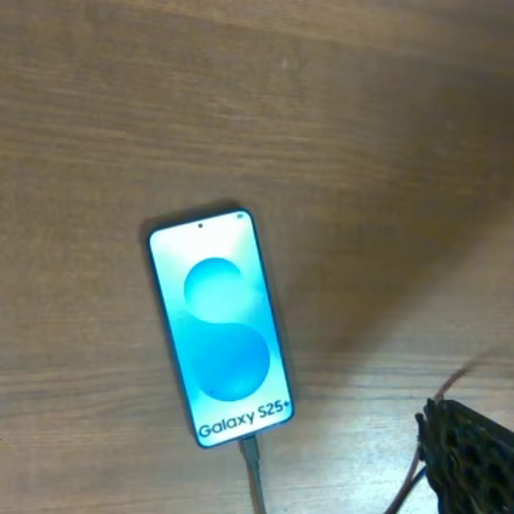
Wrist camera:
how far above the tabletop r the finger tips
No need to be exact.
roughly 0.23 meters
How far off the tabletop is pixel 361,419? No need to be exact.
roughly 0.00 meters
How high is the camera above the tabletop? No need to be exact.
roughly 0.32 meters
